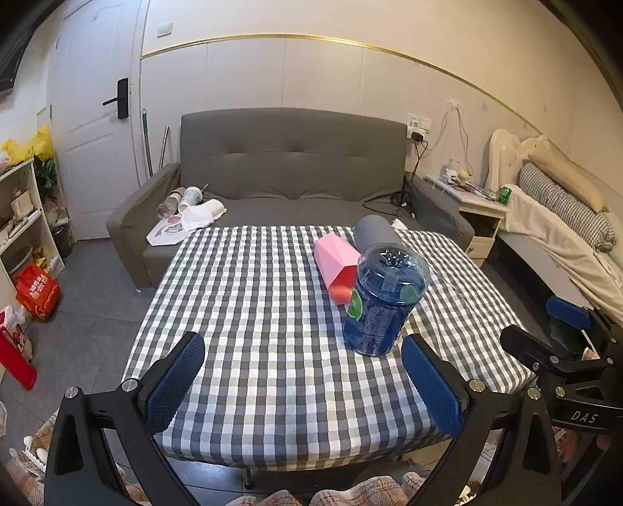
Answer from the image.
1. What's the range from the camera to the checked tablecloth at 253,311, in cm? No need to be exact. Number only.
29
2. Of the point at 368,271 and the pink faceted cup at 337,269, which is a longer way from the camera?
pink faceted cup at 337,269
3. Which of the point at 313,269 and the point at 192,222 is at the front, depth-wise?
point at 313,269
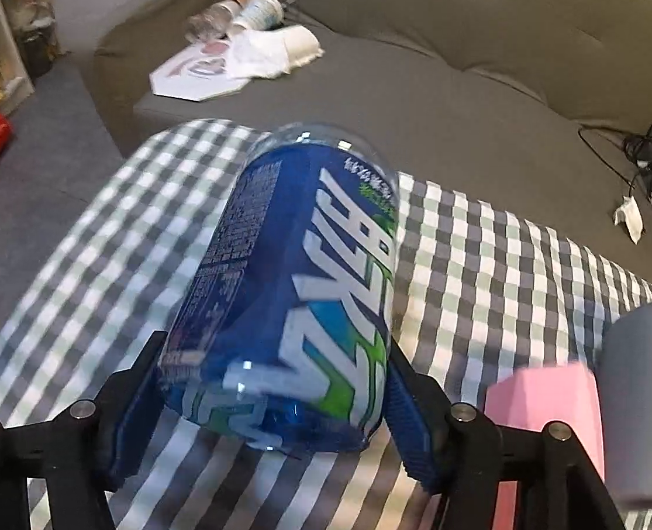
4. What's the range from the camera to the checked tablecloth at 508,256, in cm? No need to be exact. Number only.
20
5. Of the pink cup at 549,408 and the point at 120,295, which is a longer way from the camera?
point at 120,295
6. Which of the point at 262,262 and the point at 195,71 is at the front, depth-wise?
point at 262,262
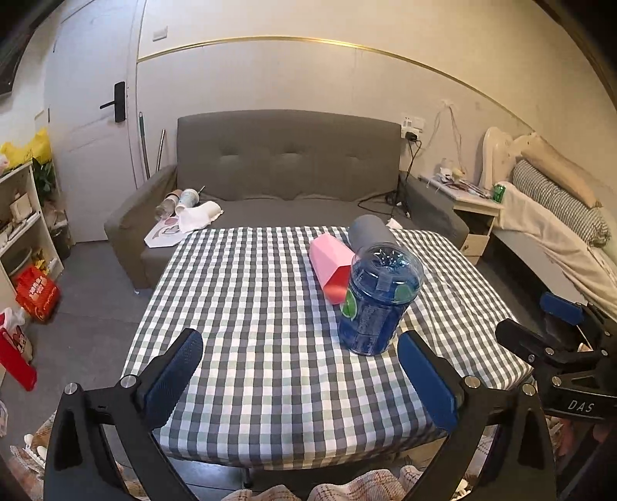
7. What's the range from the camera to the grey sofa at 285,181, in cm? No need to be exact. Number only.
110
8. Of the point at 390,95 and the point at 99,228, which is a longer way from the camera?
point at 99,228
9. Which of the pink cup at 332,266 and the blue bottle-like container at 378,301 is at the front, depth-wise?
blue bottle-like container
